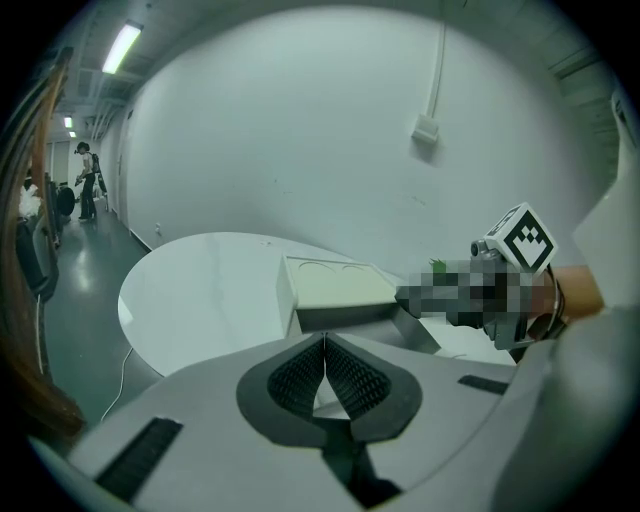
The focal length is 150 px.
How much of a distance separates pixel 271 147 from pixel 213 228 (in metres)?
0.568

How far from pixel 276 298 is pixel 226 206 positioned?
0.683 metres

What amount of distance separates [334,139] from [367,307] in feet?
1.956

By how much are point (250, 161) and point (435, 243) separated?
0.887m

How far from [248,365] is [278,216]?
2.164 feet

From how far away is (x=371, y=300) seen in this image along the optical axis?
0.265 metres

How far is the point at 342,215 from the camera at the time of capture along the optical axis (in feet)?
1.929

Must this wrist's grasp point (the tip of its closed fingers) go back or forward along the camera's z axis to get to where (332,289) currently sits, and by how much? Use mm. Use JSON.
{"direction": "forward", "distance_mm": 155}

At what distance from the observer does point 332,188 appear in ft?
1.846

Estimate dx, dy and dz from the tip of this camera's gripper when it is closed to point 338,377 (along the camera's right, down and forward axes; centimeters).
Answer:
(0.3, 2.7, -2.4)

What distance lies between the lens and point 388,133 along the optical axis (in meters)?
0.443

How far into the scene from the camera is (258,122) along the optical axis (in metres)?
0.527

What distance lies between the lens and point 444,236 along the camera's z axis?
512mm

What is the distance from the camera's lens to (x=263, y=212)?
26.19 inches

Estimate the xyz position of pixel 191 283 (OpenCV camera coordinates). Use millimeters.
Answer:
(-265, 53, 248)

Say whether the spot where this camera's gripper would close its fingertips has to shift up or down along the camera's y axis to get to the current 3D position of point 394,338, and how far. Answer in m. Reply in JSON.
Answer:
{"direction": "down", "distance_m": 0.117}

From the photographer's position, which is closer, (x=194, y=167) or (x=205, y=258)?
(x=205, y=258)

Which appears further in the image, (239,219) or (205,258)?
(239,219)

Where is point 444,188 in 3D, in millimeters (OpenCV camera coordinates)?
(465, -264, 455)

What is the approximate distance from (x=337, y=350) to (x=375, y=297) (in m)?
0.209

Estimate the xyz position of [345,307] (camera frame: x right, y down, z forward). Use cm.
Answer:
(3.7, 8.1, 23.7)

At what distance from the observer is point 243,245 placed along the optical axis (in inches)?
17.74

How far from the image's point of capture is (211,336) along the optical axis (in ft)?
0.594

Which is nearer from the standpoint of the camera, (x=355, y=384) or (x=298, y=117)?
(x=355, y=384)

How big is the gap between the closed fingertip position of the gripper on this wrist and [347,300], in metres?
0.144

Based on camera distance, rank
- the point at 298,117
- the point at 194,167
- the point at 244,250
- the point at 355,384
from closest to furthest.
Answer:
the point at 355,384, the point at 244,250, the point at 298,117, the point at 194,167

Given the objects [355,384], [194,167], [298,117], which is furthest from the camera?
[194,167]
